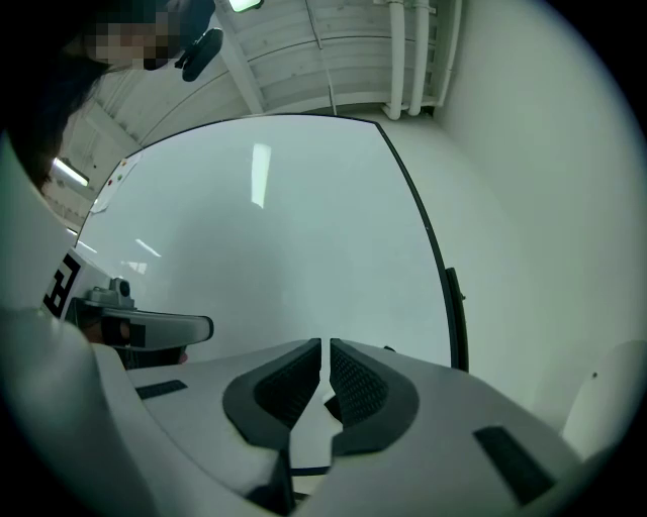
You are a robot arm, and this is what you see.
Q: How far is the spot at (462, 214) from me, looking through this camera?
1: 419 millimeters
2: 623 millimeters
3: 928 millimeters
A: 2: 623 millimeters
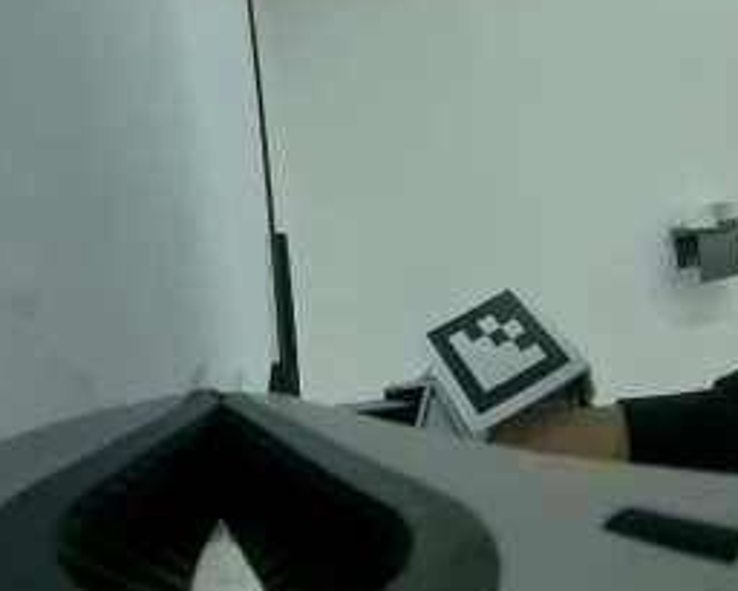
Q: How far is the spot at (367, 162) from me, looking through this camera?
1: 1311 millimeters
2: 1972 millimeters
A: 1: 1311 millimeters
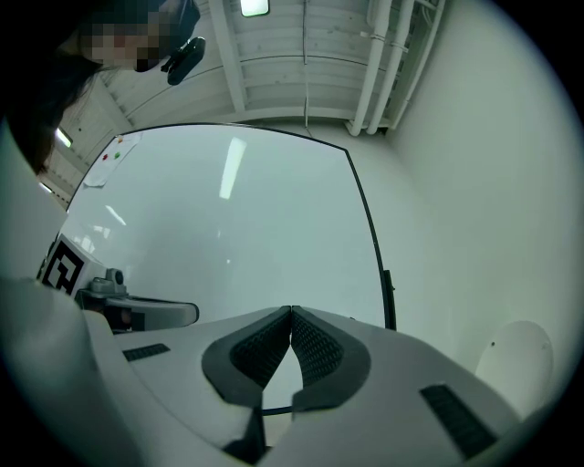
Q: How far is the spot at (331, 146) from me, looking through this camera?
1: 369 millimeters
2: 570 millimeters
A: 2: 570 millimeters
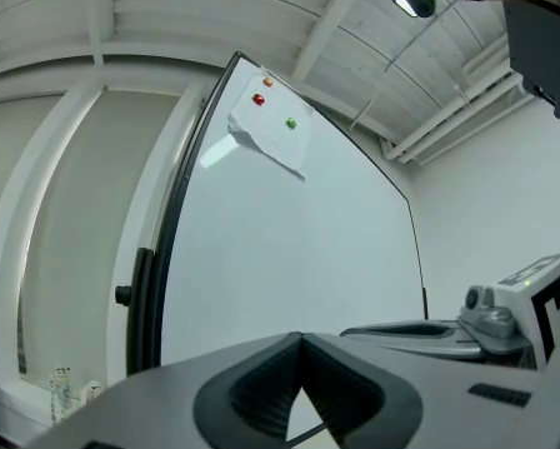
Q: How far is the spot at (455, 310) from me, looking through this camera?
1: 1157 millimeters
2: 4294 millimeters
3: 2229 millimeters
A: 1: 1157 millimeters
